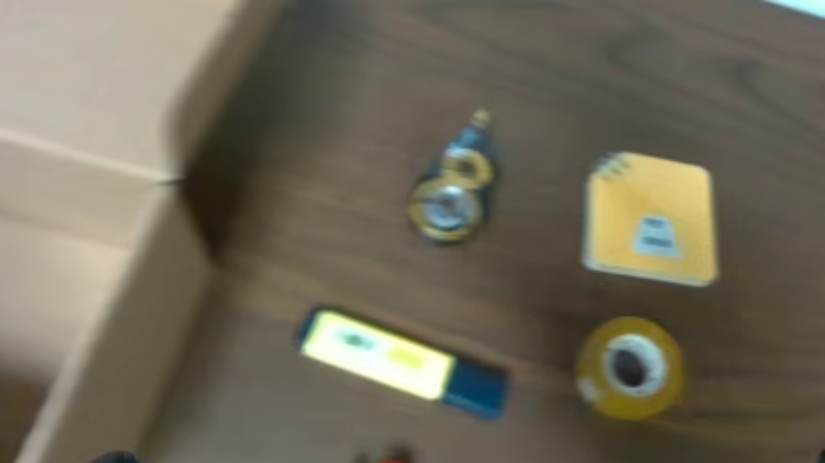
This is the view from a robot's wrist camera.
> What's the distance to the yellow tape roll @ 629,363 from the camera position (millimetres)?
378 millimetres
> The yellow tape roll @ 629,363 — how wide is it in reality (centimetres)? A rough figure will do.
6 centimetres
